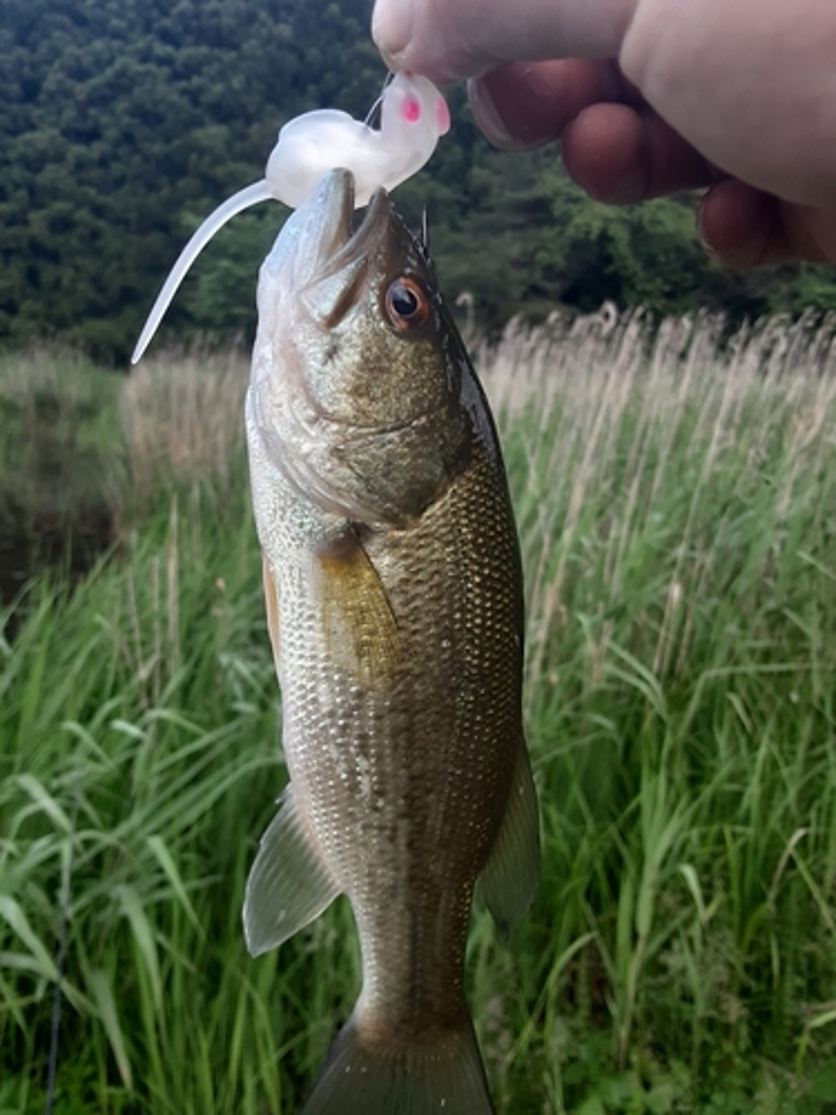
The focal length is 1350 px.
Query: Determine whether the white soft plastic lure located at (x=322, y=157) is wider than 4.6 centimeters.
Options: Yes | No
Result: No
